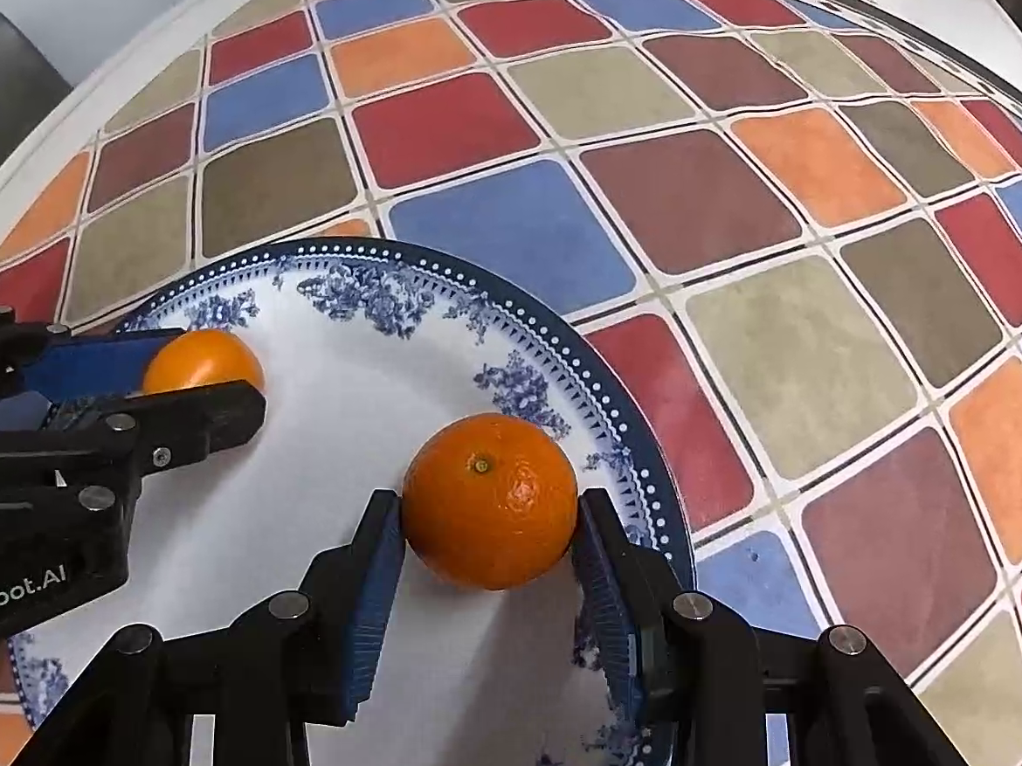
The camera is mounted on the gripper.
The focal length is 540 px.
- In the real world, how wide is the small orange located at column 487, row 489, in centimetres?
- 3.6 centimetres.
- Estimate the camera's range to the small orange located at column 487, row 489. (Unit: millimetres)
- 103 millimetres.
